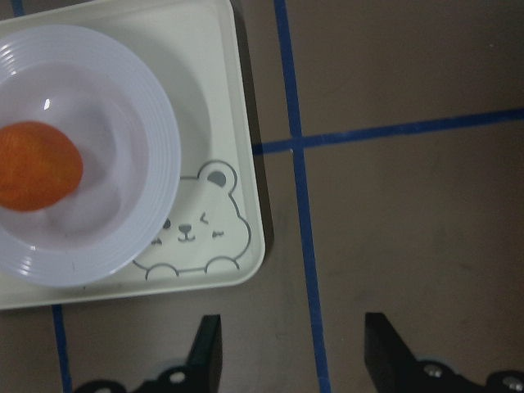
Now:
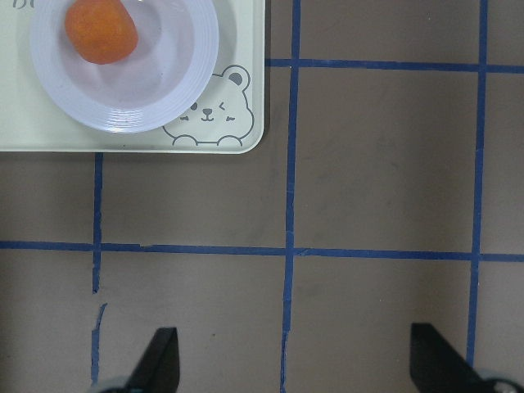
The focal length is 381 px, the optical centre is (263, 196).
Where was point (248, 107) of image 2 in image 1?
[240, 215]
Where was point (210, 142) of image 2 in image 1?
[196, 270]
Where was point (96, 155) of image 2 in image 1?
[53, 306]
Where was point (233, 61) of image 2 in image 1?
[211, 155]
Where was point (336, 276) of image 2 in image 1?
out of view
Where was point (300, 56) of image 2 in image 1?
[304, 133]
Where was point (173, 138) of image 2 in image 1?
[146, 271]
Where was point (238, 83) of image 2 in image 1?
[221, 184]
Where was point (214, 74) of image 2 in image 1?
[185, 179]
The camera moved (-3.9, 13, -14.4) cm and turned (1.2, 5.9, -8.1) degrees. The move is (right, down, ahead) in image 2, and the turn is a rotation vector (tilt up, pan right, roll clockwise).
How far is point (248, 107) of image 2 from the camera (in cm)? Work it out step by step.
In image 1: (240, 215)
Lens distortion: small
Without the rotation = (240, 215) rotated by (-1.2, -5.9, 8.1) degrees = (197, 217)
Parallax in y = 217 - 107 = 110 px
Pixels from centre = 217 - 196 = 21 px
Depth = (focal length × move down - pixels from centre × move ahead) / parallax = (381 × 13 - 21 × (-14.4)) / 110 = (4953 - (-302.4)) / 110 = 5255.4 / 110 = 47.8 cm
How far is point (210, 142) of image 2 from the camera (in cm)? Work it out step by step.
In image 1: (196, 270)
Lens distortion: small
Without the rotation = (196, 270) rotated by (-1.2, -5.9, 8.1) degrees = (144, 267)
Parallax in y = 267 - 142 = 125 px
Pixels from centre = 267 - 196 = 71 px
Depth = (focal length × move down - pixels from centre × move ahead) / parallax = (381 × 13 - 71 × (-14.4)) / 125 = (4953 - (-1022.4)) / 125 = 5975.4 / 125 = 47.8 cm
